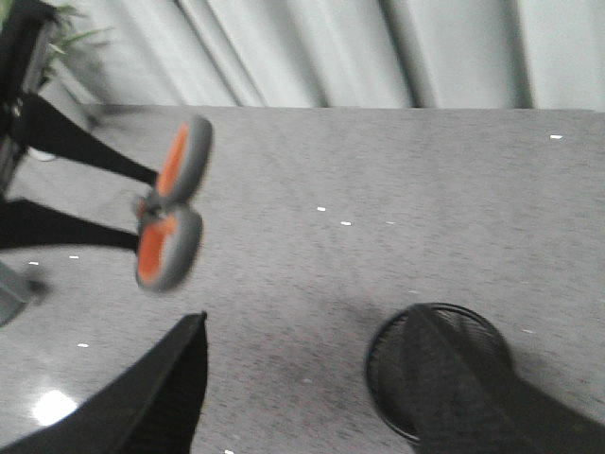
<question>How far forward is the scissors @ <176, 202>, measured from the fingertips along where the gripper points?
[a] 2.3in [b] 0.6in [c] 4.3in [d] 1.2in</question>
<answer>[c]</answer>
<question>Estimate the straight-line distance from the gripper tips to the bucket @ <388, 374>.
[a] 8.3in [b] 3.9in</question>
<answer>[a]</answer>
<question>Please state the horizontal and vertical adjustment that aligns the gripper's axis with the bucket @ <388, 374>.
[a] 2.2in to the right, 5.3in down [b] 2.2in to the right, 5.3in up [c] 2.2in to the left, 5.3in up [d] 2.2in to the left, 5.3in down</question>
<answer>[a]</answer>
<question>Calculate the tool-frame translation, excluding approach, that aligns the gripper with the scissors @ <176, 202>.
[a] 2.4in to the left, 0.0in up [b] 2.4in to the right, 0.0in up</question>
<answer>[a]</answer>
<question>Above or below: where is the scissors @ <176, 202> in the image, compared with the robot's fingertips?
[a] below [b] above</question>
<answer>[b]</answer>
